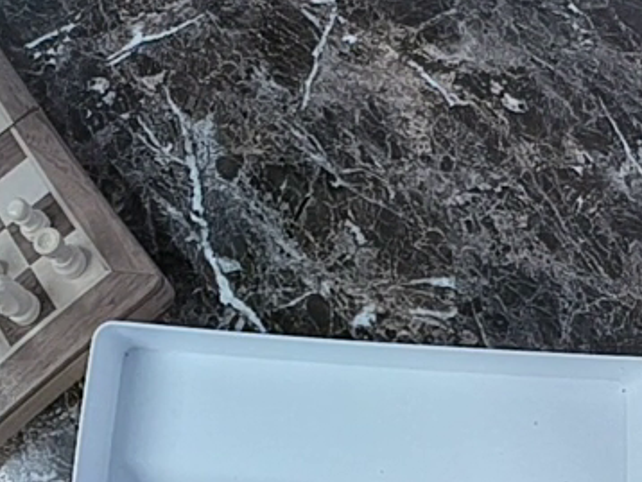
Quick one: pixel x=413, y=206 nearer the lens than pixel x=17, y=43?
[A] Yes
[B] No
[A] Yes
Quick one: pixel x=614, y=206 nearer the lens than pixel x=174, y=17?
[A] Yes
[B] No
[A] Yes
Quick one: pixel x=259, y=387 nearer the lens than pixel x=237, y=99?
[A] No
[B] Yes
[B] Yes
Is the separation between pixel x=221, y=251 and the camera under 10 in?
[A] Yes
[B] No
[B] No
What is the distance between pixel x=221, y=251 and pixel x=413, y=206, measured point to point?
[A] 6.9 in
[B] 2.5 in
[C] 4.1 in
[C] 4.1 in
